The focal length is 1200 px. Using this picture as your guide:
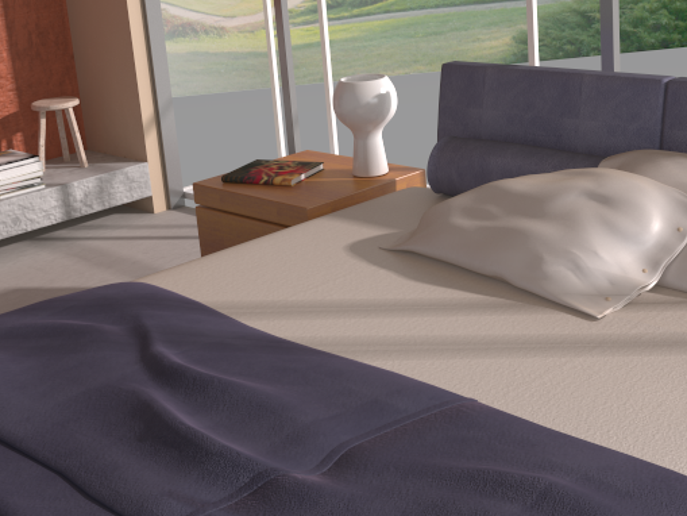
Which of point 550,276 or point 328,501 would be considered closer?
point 328,501

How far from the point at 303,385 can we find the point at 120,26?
3.80m

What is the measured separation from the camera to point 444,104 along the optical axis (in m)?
3.94

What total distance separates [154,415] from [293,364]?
1.27 feet

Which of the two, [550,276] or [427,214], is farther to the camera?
[427,214]

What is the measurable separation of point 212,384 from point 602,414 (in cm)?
77

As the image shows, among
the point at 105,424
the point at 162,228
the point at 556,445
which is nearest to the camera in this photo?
the point at 556,445

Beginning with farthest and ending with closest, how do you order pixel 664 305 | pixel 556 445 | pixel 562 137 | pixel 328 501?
1. pixel 562 137
2. pixel 664 305
3. pixel 556 445
4. pixel 328 501

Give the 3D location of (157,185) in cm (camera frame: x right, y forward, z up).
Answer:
(-95, 606, 37)

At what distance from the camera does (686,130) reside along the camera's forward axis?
332 cm

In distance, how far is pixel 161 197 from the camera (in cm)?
610

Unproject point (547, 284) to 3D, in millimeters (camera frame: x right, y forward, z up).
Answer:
(485, 2879, -62)

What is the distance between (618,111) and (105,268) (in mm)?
2632

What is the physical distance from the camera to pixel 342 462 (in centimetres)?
213

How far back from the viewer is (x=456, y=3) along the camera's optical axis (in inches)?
892

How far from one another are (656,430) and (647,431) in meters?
0.02

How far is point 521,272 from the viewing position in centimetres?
294

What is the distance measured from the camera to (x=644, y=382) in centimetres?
242

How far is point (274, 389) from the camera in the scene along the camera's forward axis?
244 centimetres

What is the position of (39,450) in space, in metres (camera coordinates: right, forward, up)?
(-0.58, 2.28, -0.37)

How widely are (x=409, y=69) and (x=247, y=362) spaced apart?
68.2ft

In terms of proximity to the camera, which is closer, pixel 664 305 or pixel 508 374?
pixel 508 374

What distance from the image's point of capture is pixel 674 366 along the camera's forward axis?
2477 millimetres
